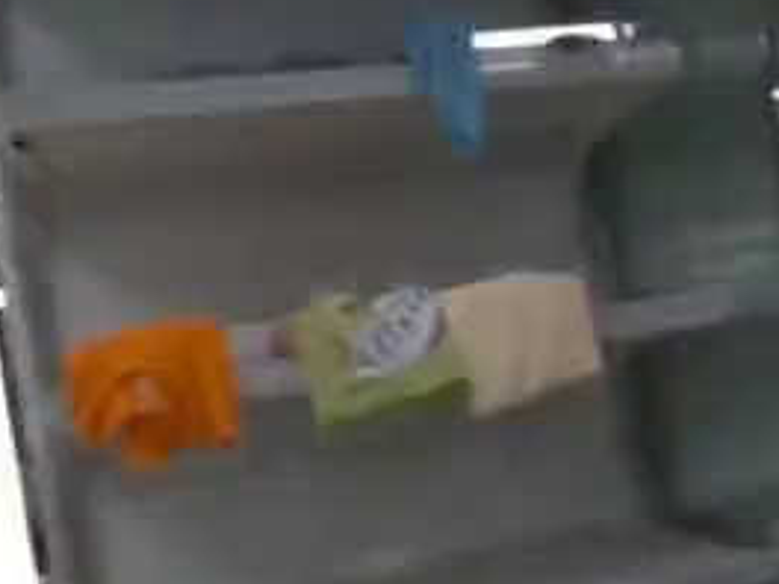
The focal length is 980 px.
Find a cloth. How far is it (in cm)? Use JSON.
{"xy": [151, 376], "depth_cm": 107.3}
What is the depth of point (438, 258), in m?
1.599
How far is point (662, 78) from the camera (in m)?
1.330
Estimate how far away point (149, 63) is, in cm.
147.6
